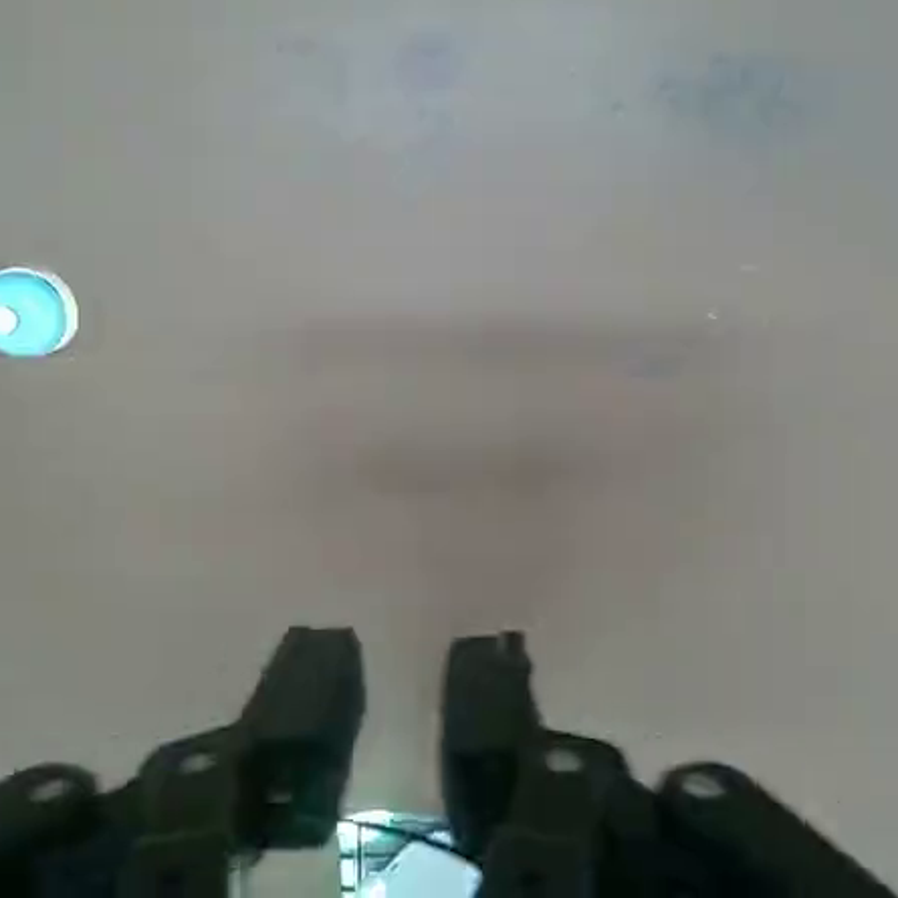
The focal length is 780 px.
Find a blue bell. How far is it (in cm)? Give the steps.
Location: (27, 309)
Edge pixels: (26, 267), (26, 356)
Size in the image = 356 − 267 = 89 px
Actual size ≈ 6.1 cm
Distance from the camera = focal length × actual size ÷ size in the image = 780 × 6.1 ÷ 89 = 53.5 cm
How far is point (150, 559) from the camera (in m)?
0.617
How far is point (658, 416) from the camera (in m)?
0.580
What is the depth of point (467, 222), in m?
0.537
